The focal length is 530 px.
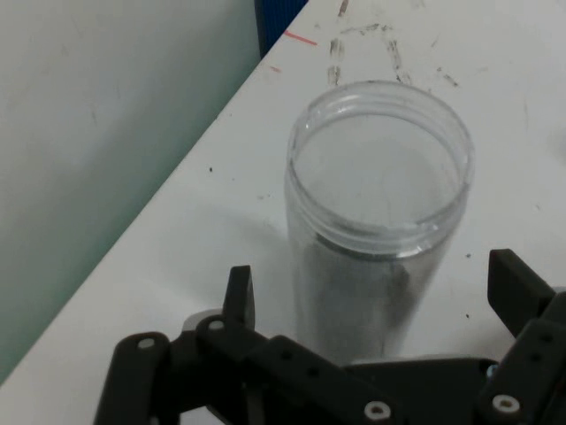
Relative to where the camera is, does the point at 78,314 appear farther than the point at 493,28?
No

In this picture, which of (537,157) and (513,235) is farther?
(537,157)

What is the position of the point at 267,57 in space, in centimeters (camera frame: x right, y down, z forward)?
(-1.3, -12.8, 44.3)

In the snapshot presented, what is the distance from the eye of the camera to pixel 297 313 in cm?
32.8

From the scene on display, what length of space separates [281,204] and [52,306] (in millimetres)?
310

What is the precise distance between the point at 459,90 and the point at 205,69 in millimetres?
316

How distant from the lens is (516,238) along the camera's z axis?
0.351 m

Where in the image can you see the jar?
(377, 220)

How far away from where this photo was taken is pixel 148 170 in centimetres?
60.1

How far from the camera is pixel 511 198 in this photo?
0.367m

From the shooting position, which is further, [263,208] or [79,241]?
[79,241]

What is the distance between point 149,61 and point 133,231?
0.777 feet

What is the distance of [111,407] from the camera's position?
105 millimetres

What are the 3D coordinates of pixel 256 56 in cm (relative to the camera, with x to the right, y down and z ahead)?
(-3.6, -21.1, 72.4)

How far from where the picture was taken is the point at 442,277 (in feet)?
1.110

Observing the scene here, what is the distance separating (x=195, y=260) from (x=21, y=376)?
122 mm

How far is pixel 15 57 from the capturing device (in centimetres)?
40.1

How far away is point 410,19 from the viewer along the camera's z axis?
46.0 cm
